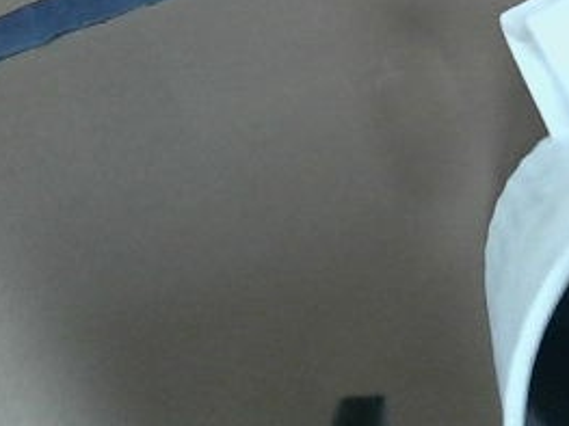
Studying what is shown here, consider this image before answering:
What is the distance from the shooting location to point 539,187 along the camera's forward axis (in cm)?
18.4

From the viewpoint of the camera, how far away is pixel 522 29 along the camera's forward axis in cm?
20.5

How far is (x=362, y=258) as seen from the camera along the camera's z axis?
0.744 feet

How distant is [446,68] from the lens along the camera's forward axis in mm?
215

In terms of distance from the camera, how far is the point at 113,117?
8.92 inches

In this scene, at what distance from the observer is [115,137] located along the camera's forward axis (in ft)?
0.746

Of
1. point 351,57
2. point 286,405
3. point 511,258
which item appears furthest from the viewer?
point 286,405

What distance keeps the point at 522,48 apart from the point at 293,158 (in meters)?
0.056

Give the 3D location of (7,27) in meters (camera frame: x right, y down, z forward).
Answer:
(-0.058, -0.040, 0.224)

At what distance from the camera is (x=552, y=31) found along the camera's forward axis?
5.65 inches

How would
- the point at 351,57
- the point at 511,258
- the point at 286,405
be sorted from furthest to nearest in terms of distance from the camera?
the point at 286,405
the point at 351,57
the point at 511,258

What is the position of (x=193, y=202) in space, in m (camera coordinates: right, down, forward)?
(-0.020, -0.003, 0.229)

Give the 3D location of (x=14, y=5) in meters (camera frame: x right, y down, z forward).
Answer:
(-0.057, -0.045, 0.223)

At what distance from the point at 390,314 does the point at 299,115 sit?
0.050m

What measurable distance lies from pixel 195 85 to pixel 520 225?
0.276ft

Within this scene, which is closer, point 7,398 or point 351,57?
point 351,57

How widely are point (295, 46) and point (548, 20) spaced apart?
0.079m

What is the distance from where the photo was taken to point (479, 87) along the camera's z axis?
0.215m

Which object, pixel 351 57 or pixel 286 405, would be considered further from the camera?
pixel 286 405

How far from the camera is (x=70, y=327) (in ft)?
0.784

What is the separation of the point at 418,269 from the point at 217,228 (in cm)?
4.6

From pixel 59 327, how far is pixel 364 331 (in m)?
0.068

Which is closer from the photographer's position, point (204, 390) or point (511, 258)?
point (511, 258)
